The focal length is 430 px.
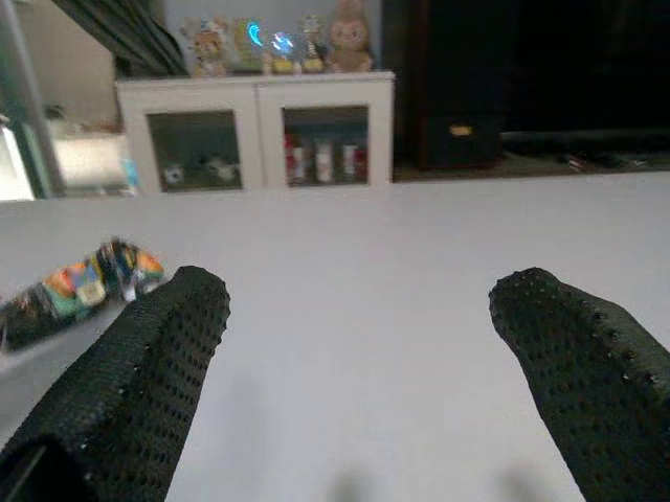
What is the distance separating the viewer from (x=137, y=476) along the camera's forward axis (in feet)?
0.21

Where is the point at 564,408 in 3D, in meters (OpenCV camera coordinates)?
(0.044, 0.031, 0.080)

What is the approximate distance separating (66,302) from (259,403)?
0.18 m

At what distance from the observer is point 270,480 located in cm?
20.1

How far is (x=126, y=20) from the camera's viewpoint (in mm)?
1169

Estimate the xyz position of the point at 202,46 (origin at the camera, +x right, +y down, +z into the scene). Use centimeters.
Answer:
(-36.2, -55.3, 116.3)

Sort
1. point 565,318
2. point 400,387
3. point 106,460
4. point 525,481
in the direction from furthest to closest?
point 400,387
point 525,481
point 565,318
point 106,460

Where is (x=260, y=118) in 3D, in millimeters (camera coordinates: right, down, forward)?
(-185, -321, 1056)

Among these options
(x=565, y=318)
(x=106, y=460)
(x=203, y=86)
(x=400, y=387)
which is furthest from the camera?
(x=203, y=86)

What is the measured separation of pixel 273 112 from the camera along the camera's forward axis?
1052 millimetres

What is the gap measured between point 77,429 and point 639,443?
0.08m

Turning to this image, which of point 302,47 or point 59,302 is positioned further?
point 302,47

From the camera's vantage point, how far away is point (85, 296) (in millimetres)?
323

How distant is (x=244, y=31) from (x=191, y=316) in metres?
1.28

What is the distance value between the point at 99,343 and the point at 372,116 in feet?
3.46

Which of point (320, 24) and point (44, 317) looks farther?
point (320, 24)

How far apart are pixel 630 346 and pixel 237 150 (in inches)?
43.06

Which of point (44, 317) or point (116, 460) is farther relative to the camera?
point (44, 317)

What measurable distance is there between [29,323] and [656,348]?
359 millimetres

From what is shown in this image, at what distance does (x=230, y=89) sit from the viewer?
1027 millimetres

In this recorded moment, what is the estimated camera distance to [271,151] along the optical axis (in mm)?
1088

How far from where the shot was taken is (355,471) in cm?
20.4

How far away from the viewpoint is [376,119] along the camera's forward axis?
1.06 meters
